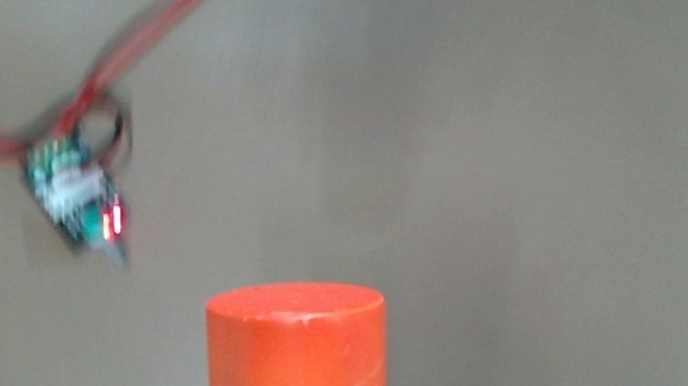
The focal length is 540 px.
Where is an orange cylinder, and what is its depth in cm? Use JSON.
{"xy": [297, 348], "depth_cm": 11.7}
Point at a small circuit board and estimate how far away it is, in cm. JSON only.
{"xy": [76, 193], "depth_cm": 27.2}
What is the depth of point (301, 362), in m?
0.118
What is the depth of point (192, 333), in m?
0.299
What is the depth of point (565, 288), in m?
0.304
